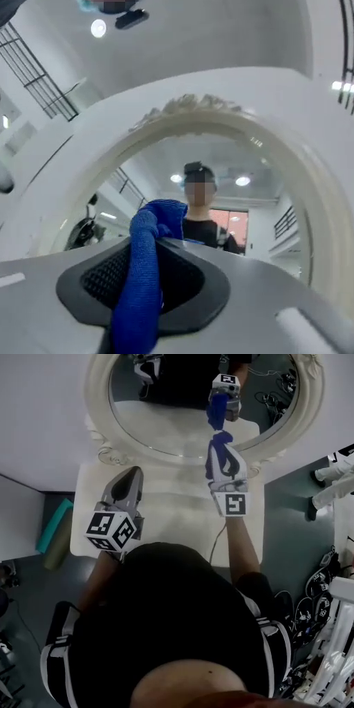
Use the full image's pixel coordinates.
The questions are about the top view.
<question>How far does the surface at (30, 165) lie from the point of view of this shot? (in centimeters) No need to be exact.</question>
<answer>62cm or so.</answer>
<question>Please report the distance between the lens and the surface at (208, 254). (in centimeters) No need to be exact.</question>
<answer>Estimated at 8cm.</answer>
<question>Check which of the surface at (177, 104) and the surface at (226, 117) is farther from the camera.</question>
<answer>The surface at (177, 104) is more distant.</answer>
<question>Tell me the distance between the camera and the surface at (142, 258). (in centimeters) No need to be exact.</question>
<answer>Estimated at 8cm.</answer>
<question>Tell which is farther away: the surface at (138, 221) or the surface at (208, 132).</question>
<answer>My answer is the surface at (208, 132).</answer>
